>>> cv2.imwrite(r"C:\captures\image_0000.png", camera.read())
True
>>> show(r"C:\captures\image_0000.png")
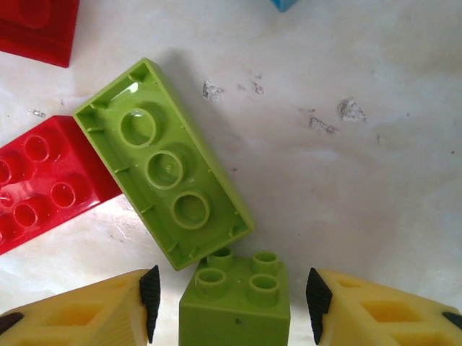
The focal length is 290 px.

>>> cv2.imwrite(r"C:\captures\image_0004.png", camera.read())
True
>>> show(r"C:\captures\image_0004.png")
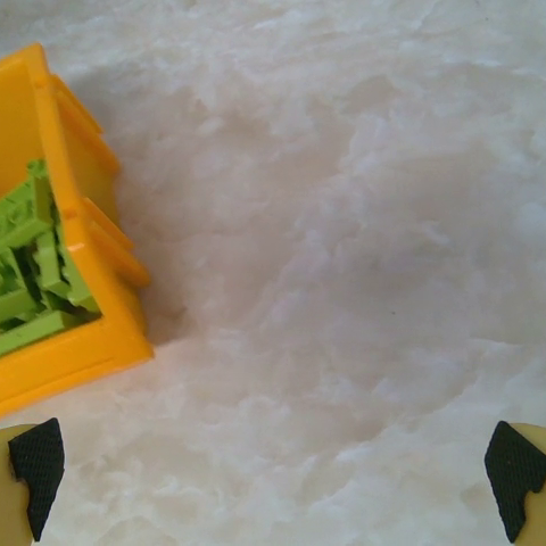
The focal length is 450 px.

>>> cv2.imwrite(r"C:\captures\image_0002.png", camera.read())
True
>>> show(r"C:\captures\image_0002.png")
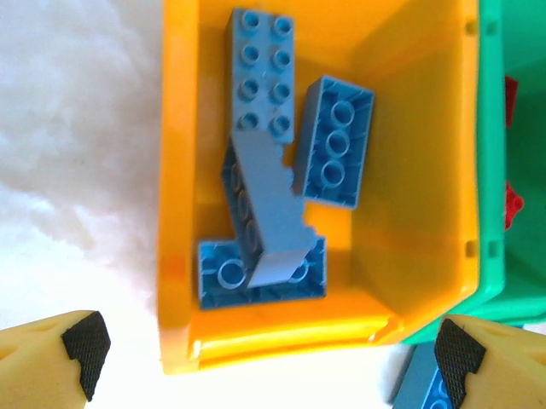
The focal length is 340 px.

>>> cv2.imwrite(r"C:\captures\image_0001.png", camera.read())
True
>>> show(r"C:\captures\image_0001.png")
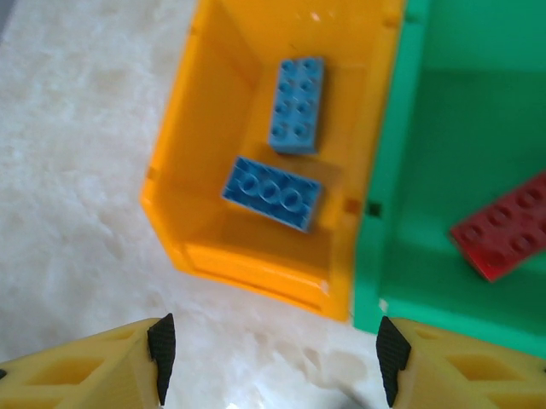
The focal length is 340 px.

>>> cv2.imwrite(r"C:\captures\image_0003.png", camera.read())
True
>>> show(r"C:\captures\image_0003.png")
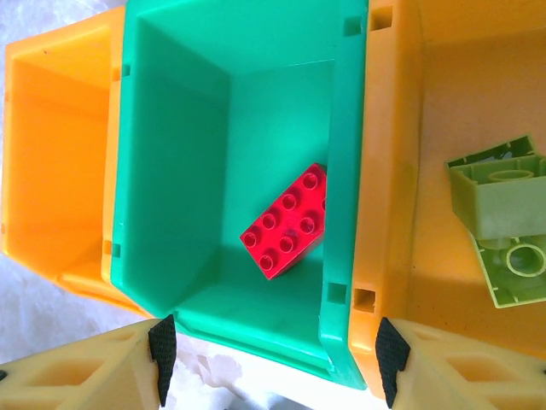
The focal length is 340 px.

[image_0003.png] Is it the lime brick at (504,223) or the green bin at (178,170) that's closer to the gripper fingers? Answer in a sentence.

It's the lime brick that's closer.

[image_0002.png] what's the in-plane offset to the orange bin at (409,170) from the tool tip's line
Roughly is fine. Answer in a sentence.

64 mm right and 19 mm up should do it.

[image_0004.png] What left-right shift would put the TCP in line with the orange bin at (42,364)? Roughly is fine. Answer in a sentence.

It comes to 107 mm left.

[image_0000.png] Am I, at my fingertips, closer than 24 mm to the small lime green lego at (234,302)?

yes

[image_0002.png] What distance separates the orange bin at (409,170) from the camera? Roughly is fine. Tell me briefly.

154 mm or so.

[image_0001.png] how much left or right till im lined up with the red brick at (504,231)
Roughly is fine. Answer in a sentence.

I'd say 116 mm right.

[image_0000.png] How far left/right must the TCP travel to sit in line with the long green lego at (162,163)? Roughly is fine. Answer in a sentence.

I'd say 24 mm left.

